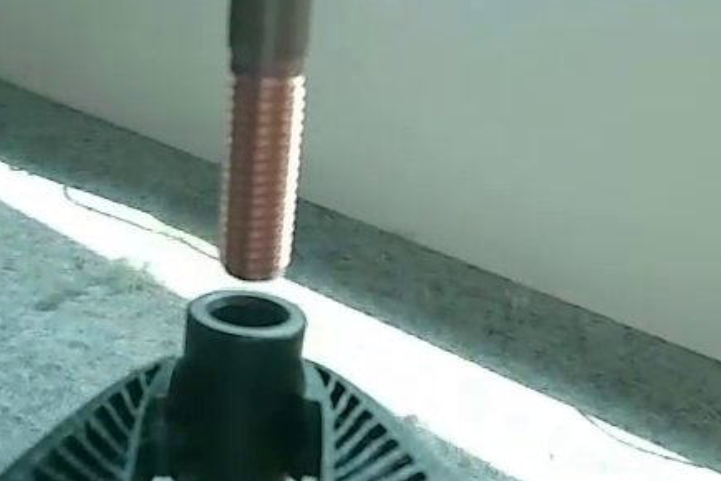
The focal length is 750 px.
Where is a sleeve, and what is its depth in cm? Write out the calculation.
Position in the image: (241, 418)
Edges: (168, 414), (305, 414)
Span in the image = 305 - 168 = 137 px
Real span ≈ 2.2 cm
Depth = focal length * real span / span in the image = 750 * 2.2 / 137 = 12.0 cm
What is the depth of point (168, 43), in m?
0.589
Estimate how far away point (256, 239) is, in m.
0.122
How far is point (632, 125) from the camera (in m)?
0.432
